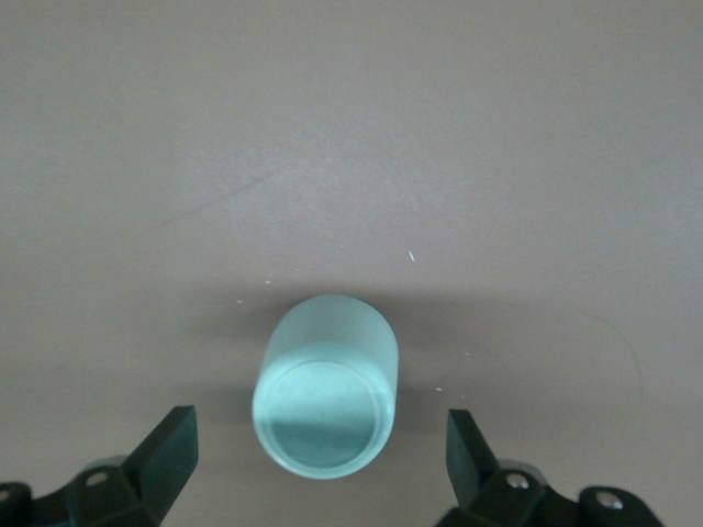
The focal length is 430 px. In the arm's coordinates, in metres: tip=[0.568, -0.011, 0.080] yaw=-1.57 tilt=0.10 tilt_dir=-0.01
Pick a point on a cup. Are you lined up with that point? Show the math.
Cup: pixel (323, 405)
Spot straight below the gripper: (326, 419)
Error right in the image ≈ -0.001 m
Error up in the image ≈ 0.006 m
Image right, in the arm's axes = (cos(yaw), sin(yaw)) = (cos(-1.57), sin(-1.57)) = (0.001, -1.000)
Image up, in the arm's axes = (-sin(yaw), cos(yaw)) = (1.000, 0.001)
Move = error right × image right + error up × image up = -0.001 × (0.001, -1.000) + 0.006 × (1.000, 0.001) = (0.006, 0.001) m
Target = tip + move = (0.568, -0.011) + (0.006, 0.001) = (0.574, -0.010) m
Distance to move = √(0.006² + 0.001²) = 0.006 m
Lined up (within 0.02 m)? 0.006 < 0.02, so yes
